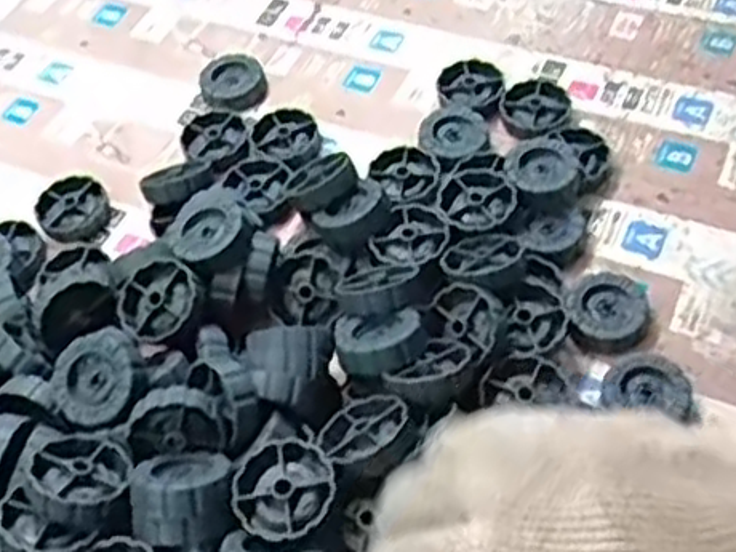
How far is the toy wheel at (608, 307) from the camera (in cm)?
46.0
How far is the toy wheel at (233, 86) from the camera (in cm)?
58.9
